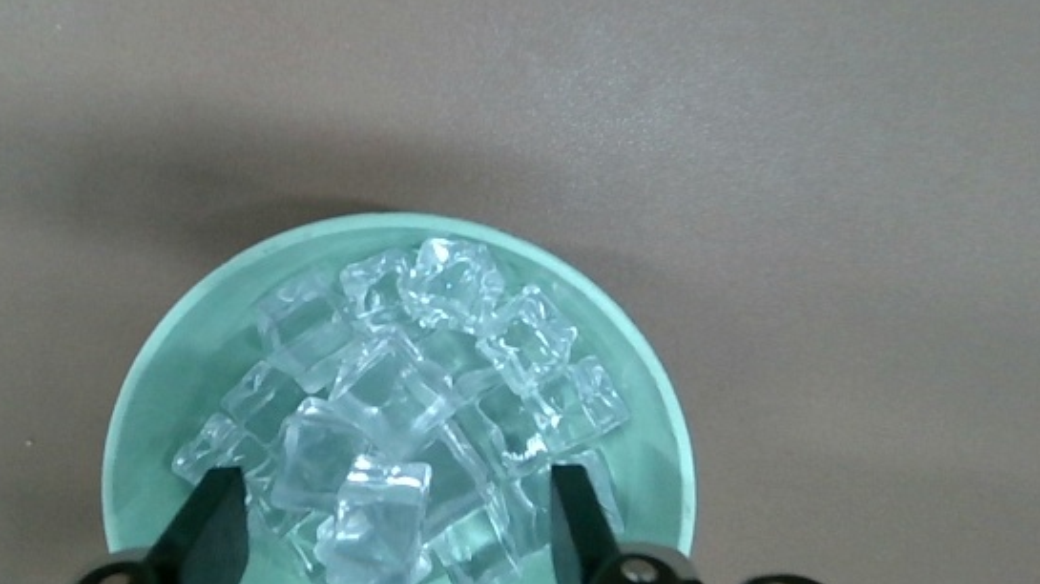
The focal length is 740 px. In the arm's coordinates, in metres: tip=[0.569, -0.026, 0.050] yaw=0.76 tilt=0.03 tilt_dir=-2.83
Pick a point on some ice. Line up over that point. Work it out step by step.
Ice: at (373, 521)
Going straight down, the gripper lands at: (405, 447)
Error right in the picture ~ -0.009 m
Error up in the picture ~ -0.019 m
Picture right, in the arm's axes = (cos(yaw), sin(yaw)) = (cos(0.76), sin(0.76)) = (0.725, 0.689)
Picture up, in the arm's axes = (-sin(yaw), cos(yaw)) = (-0.689, 0.725)
Move = error right * picture right + error up * picture up = -0.009 * (0.725, 0.689) + (-0.019) * (-0.689, 0.725) = (0.007, -0.020) m
New position = tip + move = (0.569, -0.026) + (0.007, -0.020) = (0.576, -0.046) m
Length of the move = sqrt(0.007**2 + (-0.020)**2) = 0.021 m
Lined up before the move (within 0.02 m)? 0.021 >= 0.02, so no
